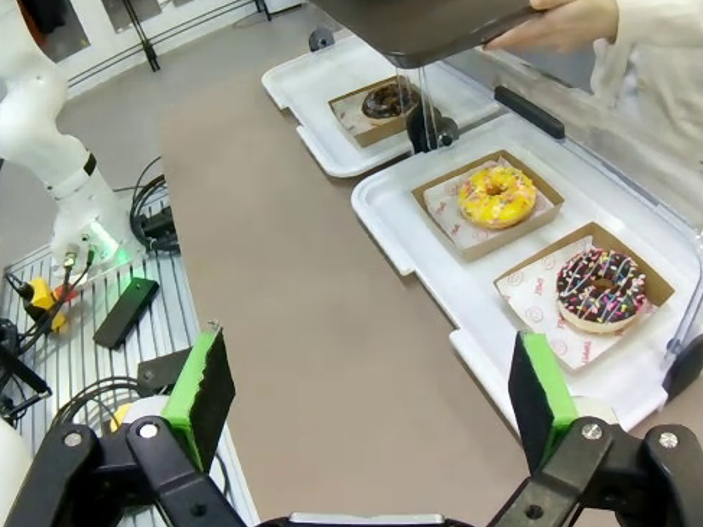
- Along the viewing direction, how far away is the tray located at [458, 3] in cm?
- around 56.4 centimeters
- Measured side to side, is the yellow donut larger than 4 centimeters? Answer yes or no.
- yes
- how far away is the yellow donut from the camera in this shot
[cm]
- around 60.4 centimeters
